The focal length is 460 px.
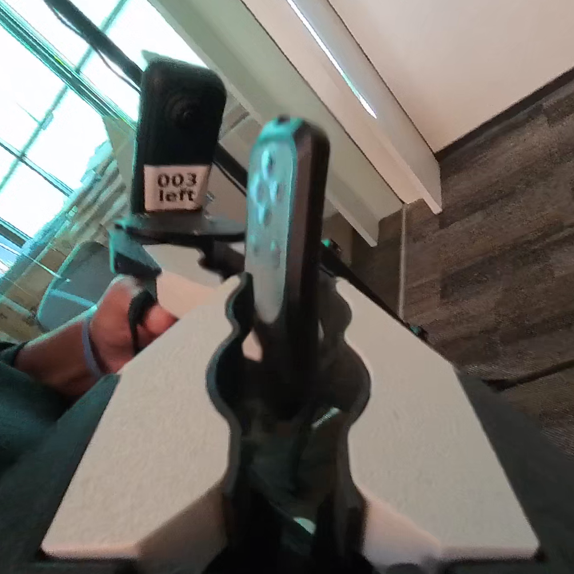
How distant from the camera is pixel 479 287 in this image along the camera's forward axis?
1.655m

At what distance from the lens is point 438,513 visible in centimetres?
6.4

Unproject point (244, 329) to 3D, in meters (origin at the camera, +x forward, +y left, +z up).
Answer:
(0.128, 0.012, -0.013)

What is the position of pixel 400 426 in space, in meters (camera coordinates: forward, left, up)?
(0.079, -0.020, -0.026)

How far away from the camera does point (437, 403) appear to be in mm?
84

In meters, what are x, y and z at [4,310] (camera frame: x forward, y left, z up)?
(2.687, 1.633, -0.174)

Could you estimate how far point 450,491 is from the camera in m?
0.067

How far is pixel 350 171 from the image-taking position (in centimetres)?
223.0

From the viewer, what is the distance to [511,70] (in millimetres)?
2033

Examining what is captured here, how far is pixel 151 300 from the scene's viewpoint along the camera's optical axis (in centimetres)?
23.0

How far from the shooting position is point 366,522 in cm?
6.6

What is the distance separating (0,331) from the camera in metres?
2.834
